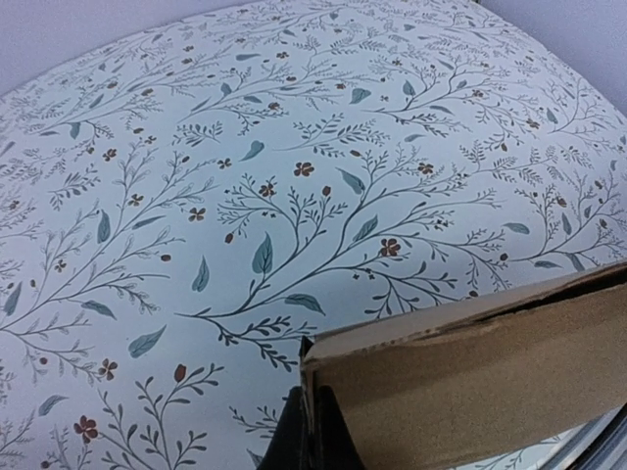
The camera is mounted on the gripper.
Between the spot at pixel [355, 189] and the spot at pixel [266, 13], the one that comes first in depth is the spot at pixel [355, 189].
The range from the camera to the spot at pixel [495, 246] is 23.2 centimetres.
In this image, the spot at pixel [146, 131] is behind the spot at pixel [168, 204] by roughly 5.0 centimetres.
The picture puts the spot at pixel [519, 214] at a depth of 24.8 centimetres.
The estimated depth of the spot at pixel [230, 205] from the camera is 25.3 centimetres.
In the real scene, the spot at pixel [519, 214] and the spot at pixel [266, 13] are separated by 47.1 centimetres, point to point.
